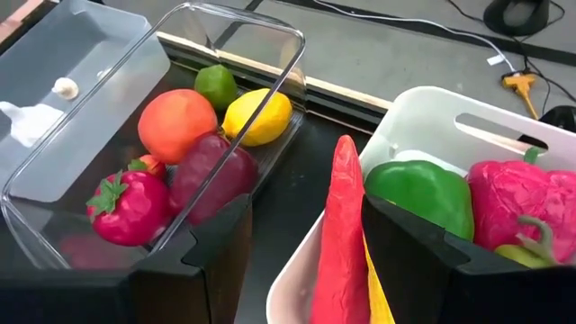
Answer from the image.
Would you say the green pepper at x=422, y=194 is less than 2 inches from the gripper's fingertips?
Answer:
no
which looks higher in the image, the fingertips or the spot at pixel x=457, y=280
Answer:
the fingertips
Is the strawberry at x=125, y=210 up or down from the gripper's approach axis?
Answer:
down
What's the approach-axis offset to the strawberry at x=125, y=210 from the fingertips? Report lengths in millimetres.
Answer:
around 114 millimetres
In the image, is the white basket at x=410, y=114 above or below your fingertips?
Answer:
above
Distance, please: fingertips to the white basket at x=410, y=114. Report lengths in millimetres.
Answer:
around 151 millimetres
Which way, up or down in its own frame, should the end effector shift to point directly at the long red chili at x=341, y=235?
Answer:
down
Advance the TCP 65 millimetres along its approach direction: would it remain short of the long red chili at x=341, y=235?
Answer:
no
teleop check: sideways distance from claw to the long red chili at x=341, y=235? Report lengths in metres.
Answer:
right 0.021 metres
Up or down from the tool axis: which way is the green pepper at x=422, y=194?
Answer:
down
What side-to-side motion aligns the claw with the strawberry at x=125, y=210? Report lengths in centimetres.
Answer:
left 14.3 centimetres
